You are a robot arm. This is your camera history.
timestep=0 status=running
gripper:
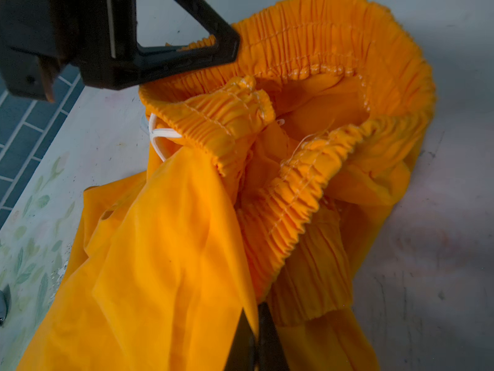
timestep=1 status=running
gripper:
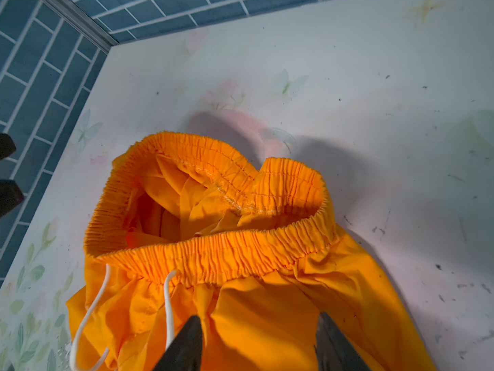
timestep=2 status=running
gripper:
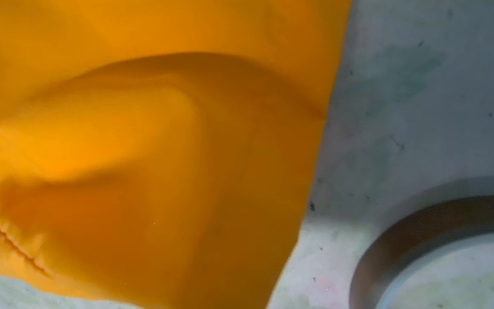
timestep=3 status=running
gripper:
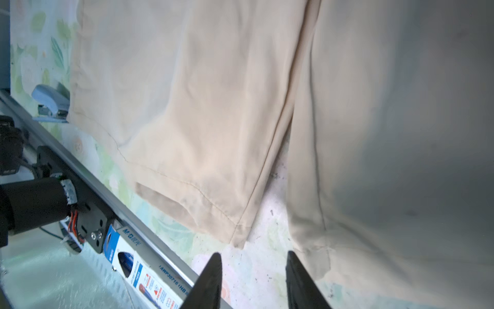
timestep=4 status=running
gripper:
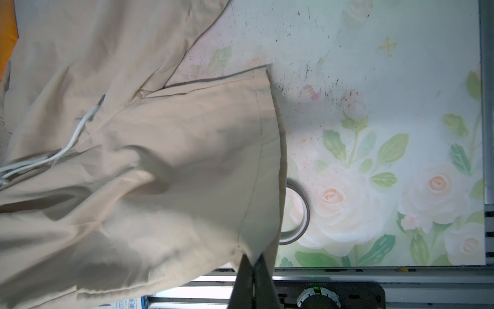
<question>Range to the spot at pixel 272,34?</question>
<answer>27.6 cm.</answer>
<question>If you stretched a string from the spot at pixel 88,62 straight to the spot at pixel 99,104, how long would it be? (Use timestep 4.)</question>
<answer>6.4 cm.</answer>
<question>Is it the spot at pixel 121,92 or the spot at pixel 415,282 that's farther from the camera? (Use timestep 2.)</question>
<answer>The spot at pixel 415,282.</answer>
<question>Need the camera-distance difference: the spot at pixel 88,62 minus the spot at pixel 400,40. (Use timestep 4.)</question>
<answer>4.6 cm.</answer>
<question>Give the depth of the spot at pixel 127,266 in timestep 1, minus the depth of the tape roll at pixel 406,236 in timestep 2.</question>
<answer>11.0 cm.</answer>
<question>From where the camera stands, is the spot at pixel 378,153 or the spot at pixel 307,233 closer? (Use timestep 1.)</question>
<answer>The spot at pixel 307,233.</answer>
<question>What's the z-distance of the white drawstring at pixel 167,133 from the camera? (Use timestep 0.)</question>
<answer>13.1 cm.</answer>
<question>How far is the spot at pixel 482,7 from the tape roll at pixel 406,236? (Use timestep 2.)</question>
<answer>7.5 cm.</answer>
